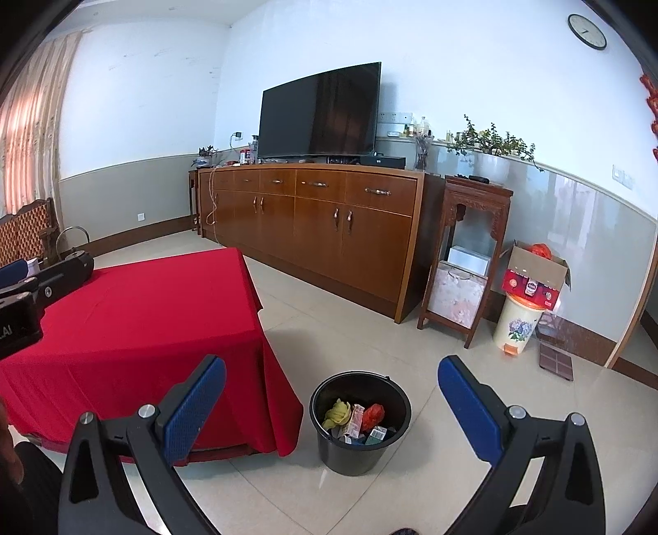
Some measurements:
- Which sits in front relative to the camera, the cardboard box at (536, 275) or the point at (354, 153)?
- the cardboard box at (536, 275)
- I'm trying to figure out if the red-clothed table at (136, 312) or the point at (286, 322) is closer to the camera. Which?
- the red-clothed table at (136, 312)
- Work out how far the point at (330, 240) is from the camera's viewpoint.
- 1.43 m
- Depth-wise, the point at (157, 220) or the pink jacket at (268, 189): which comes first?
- not in the image
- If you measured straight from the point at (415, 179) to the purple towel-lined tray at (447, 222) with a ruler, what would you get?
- not visible
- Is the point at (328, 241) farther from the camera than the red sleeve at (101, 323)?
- not in view
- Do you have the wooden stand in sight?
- yes
